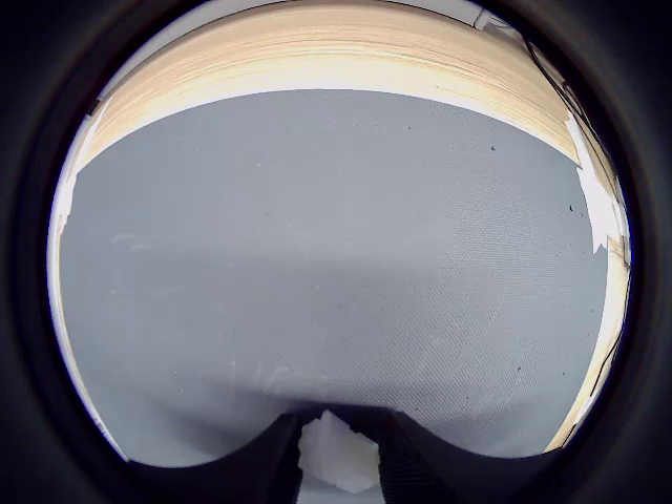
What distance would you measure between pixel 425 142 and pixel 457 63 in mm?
52

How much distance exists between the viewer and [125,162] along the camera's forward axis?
0.083m

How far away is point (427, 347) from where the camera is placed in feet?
0.258

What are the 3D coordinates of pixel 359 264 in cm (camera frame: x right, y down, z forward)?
(0.5, 0.1, 8.0)

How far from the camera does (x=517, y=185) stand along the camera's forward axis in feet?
0.258

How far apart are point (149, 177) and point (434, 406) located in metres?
0.128

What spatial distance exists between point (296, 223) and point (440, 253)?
4.0cm

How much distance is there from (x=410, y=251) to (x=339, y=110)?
0.048 metres

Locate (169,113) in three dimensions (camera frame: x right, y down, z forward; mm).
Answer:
(-71, -61, 83)

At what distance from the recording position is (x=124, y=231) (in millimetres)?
82

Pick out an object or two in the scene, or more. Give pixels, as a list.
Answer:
- white terminal [338,455]

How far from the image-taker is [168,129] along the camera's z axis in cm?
8.3

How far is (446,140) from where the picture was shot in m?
0.079

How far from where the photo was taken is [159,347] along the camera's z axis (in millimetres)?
81

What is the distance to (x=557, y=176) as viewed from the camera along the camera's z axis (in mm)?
78
